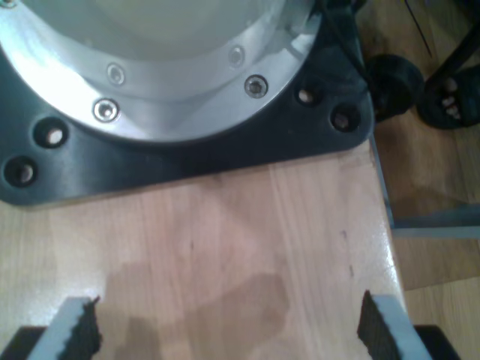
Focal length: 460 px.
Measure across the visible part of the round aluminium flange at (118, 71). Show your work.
Real span ≈ 9.7 cm
Endpoints: (17, 71), (297, 71)
Span in pixels = 297 − 17 = 280 px
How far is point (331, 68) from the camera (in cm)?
18.5
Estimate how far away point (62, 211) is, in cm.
17.3
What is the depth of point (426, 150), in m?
0.96
